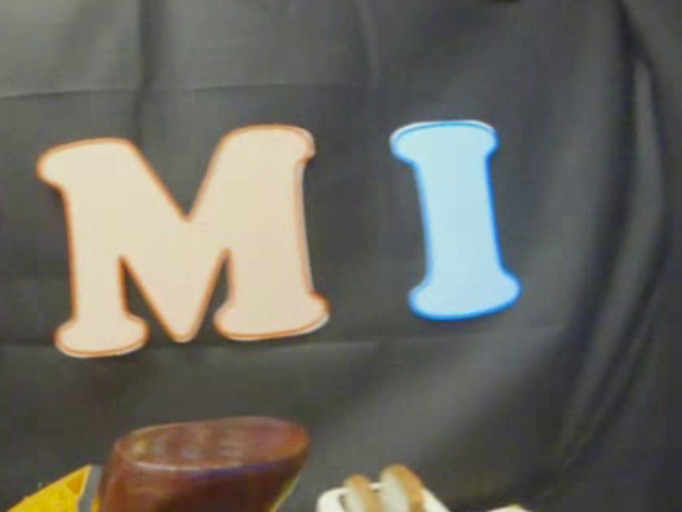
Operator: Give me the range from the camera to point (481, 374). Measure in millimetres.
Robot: 736
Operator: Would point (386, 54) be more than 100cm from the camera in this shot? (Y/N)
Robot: N.
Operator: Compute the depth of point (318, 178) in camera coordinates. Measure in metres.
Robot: 0.705
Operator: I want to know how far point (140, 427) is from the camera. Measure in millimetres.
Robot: 627
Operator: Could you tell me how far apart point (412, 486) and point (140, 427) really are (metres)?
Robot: 0.373
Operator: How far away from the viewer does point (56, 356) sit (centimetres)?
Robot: 60.0
